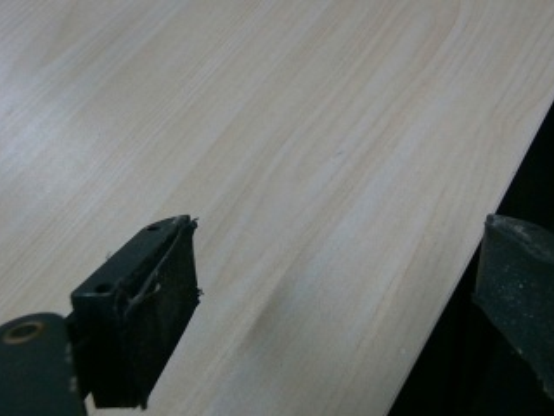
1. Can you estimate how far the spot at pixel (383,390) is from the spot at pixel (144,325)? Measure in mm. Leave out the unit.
69
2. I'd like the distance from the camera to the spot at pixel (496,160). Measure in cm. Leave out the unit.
12.3
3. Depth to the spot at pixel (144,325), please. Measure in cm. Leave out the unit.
7.2
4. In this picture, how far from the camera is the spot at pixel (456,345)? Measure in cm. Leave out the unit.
10.4
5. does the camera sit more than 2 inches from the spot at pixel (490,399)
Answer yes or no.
Yes
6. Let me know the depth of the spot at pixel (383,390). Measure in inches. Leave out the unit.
4.0
